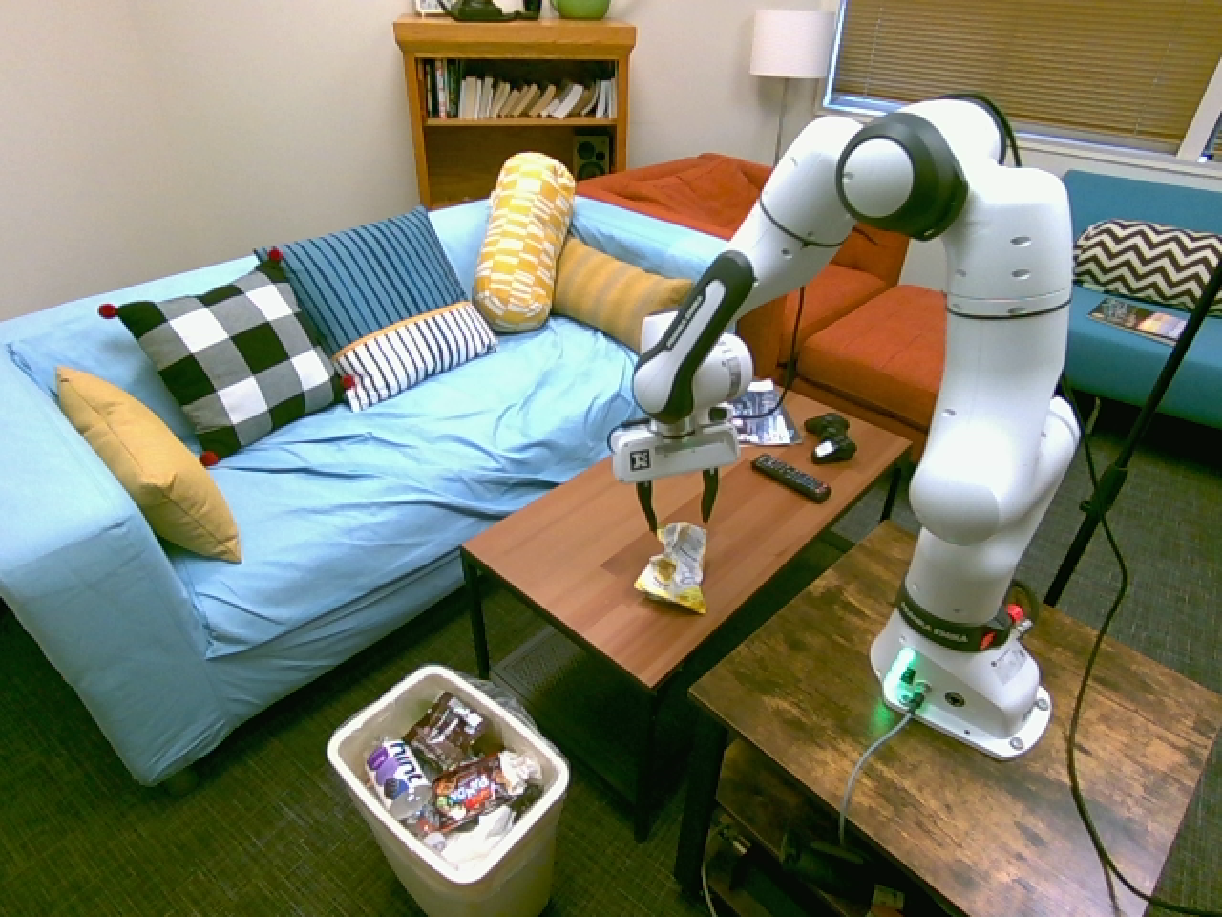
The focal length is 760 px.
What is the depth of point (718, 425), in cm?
114.5
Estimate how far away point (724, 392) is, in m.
1.013
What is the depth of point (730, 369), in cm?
100.8
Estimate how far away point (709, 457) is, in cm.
116.9
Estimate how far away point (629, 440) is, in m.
1.126
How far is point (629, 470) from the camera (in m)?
1.142
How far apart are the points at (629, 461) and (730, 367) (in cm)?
22.3
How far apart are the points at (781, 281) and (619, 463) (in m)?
0.389
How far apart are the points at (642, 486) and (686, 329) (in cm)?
32.2
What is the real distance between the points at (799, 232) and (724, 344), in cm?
23.1
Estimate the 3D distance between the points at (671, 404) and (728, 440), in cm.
23.3
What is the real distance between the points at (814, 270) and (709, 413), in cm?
31.2
